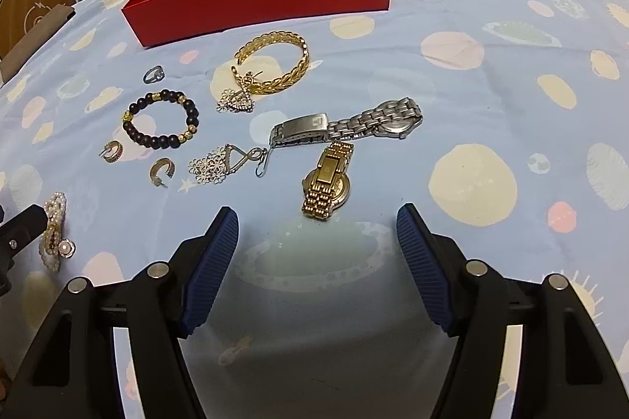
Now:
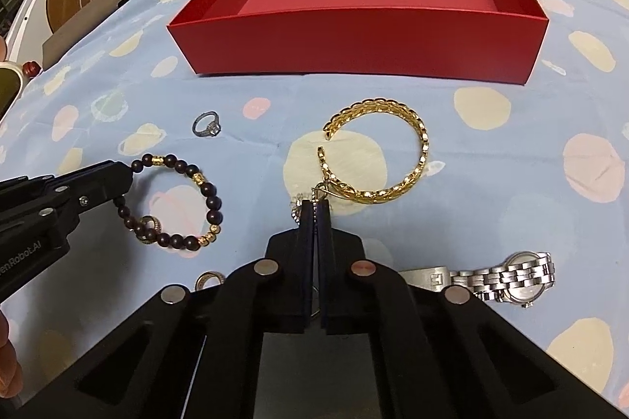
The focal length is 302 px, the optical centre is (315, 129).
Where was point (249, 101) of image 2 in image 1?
[184, 54]
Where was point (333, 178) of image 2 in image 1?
[243, 80]
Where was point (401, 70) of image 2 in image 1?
[290, 13]
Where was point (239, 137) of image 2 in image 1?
[178, 76]
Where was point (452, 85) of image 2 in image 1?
[330, 17]
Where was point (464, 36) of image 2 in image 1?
out of view
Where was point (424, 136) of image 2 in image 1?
[304, 46]
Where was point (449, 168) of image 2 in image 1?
[326, 62]
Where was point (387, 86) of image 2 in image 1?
[281, 26]
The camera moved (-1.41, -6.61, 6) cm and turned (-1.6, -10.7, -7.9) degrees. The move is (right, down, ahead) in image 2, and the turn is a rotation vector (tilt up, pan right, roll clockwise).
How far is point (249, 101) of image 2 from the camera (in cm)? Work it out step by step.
Same point in image 1: (184, 54)
Lens distortion: too large to triangulate
Depth ≈ 19.4 cm
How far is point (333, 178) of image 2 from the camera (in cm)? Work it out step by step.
Same point in image 1: (243, 80)
Lens distortion: small
Without the rotation = (243, 80) rotated by (1.6, 10.7, 7.9) degrees = (308, 67)
Shift in y = 67 - 178 = -111 px
Pixels from centre = 67 - 129 = -62 px
Depth = (focal length * move down - pixels from centre * move ahead) / shift = (302 * (-6.61) - (-62) * 6) / (-111) = (-1996.22 - (-372)) / (-111) = -1624.22 / (-111) = 14.6 cm
